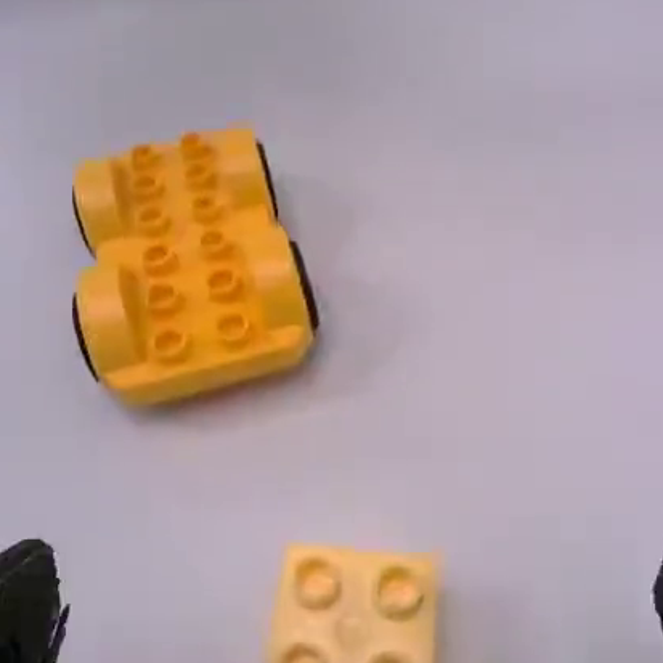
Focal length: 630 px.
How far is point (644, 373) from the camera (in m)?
0.175
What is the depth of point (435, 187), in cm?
22.6
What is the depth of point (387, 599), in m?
0.123
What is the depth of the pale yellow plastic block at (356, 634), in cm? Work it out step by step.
Real size: about 3.1 cm
Edges: (271, 631), (433, 637)
Size in the image = sqrt((433 - 271)^2 + (637 - 631)^2) = 162 px
Distance = focal length * real size / size in the image = 630 * 3.1 / 162 = 12.1 cm
